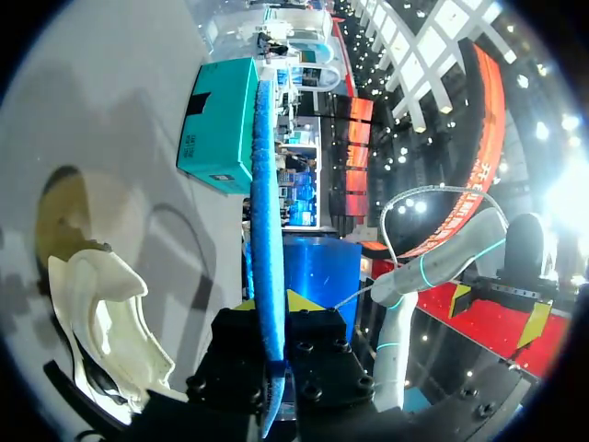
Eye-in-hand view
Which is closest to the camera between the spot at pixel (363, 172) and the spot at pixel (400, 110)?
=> the spot at pixel (400, 110)
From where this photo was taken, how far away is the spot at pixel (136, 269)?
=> about 23.4 cm
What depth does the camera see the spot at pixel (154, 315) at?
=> about 26.1 cm
